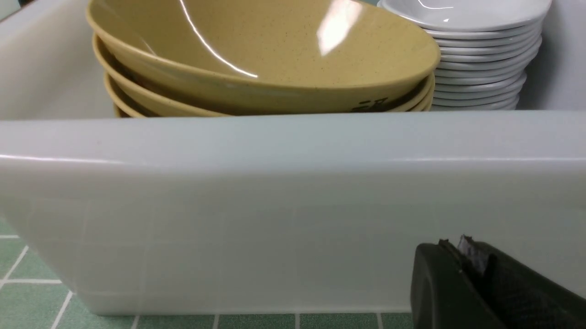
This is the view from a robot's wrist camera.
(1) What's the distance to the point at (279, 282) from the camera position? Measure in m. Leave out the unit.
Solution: 0.209
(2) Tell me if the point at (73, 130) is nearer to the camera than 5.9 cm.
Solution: No
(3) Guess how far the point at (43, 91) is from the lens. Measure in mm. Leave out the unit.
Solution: 236
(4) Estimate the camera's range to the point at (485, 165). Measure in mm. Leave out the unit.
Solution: 132
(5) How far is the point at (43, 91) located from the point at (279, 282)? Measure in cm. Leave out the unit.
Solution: 17.2
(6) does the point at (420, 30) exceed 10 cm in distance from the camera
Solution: Yes
